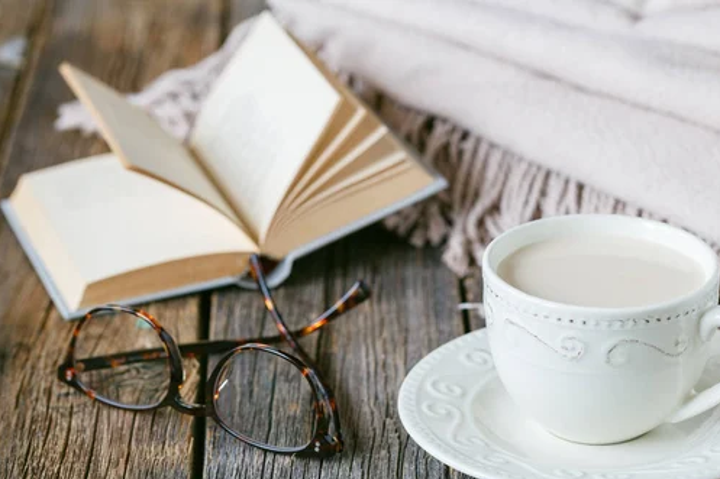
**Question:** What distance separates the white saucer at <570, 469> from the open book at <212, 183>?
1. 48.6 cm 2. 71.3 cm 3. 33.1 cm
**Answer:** 3

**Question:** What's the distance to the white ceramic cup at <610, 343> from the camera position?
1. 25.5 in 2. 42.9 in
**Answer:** 1

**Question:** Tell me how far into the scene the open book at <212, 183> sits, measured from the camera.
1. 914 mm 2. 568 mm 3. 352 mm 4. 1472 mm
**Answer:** 1

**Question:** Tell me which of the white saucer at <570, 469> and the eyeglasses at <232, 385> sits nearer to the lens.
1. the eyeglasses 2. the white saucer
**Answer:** 2

